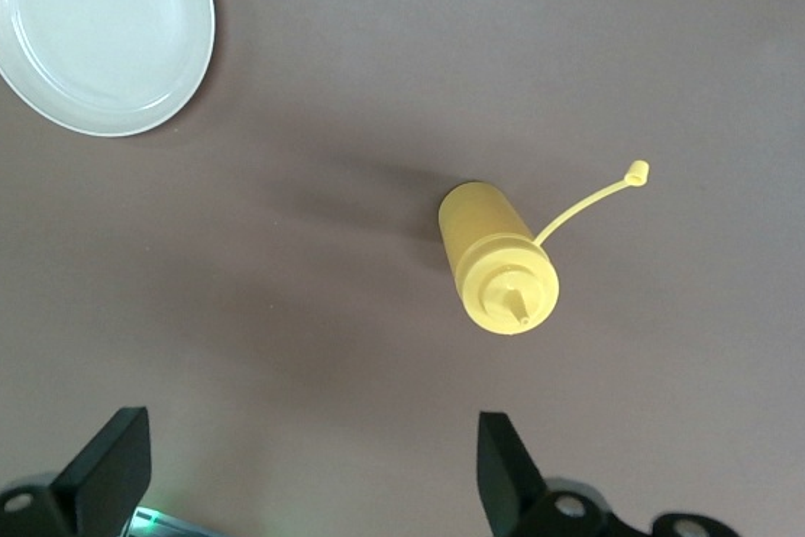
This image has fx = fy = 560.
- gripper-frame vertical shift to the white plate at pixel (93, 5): Up: 8.1 in
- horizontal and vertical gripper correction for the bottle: Right: 4.1 in, up: 0.6 in
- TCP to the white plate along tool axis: 13.1 in
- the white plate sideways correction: Left: 8.1 in
